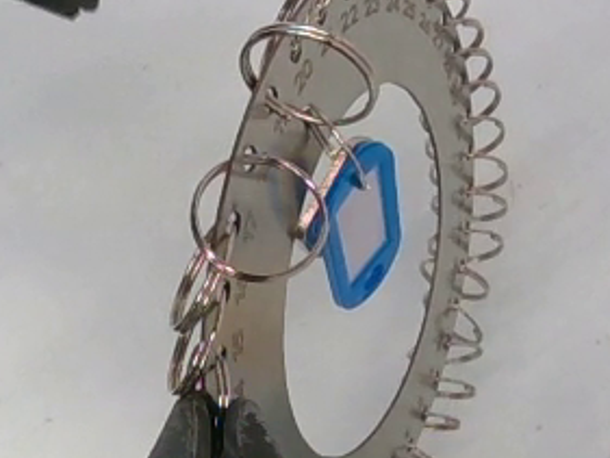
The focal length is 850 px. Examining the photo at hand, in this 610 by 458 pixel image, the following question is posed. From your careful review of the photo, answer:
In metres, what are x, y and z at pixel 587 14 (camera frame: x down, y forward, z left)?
(-0.087, 0.370, -0.114)

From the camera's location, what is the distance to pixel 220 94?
37.1cm

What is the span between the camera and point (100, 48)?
1.273 feet

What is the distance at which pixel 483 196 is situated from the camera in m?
0.34

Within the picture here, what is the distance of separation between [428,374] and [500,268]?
0.09 metres

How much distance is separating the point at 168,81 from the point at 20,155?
7.2cm

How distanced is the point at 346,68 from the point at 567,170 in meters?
0.19

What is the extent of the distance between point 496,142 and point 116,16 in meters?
0.18

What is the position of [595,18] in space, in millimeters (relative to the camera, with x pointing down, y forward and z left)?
(-85, 368, -117)

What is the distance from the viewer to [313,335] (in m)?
0.32

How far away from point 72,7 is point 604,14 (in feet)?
0.94

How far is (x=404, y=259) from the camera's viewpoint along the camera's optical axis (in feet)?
1.08

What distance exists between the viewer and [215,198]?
349 millimetres

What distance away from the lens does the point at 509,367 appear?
0.31 metres

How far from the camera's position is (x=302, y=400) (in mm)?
311

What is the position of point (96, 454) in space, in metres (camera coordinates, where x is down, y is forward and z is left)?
(0.085, 0.309, 0.079)

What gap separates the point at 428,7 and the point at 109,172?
0.650 feet

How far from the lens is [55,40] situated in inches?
15.48
